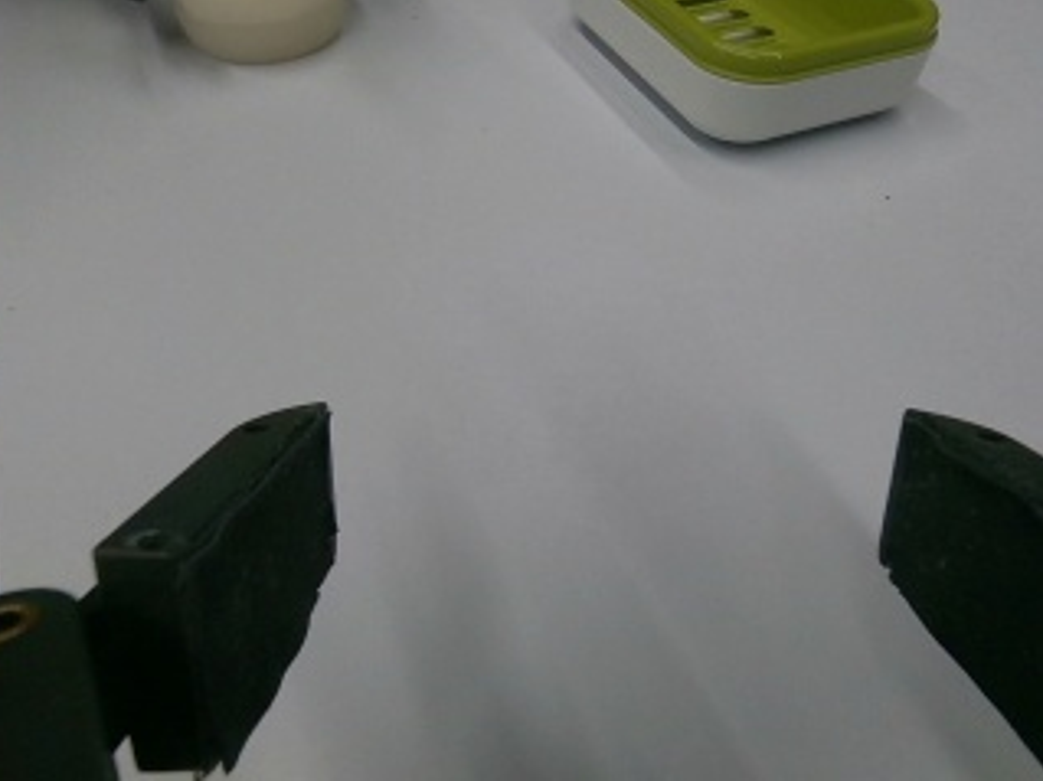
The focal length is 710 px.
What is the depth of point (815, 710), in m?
0.133
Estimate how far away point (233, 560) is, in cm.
6.8
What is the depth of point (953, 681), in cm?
13.6
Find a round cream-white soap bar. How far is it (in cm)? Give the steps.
Pixel: (256, 31)
Endpoints: (184, 29), (338, 29)
Size in the image = 338 - 184 = 154 px
Physical size ~ 6.2 cm
Depth = focal length * physical size / size in the image = 710 * 6.2 / 154 = 28.6 cm
